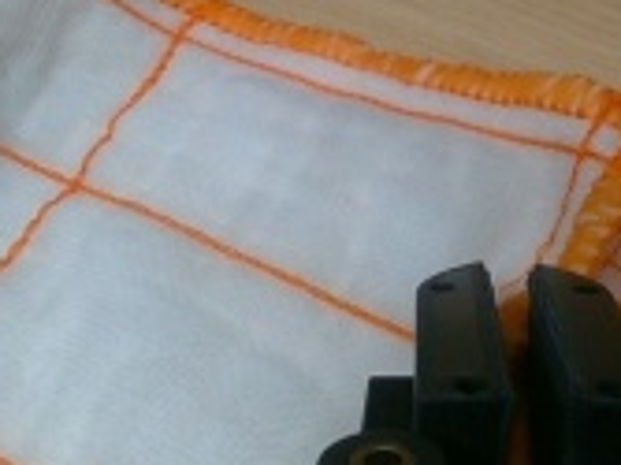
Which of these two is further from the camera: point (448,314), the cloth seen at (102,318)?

the cloth seen at (102,318)

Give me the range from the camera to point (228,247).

11.9 cm

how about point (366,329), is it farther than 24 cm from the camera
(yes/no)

no

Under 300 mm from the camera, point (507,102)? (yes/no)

yes

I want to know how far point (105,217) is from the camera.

12.9 cm

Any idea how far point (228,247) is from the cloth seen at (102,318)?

2.0 cm

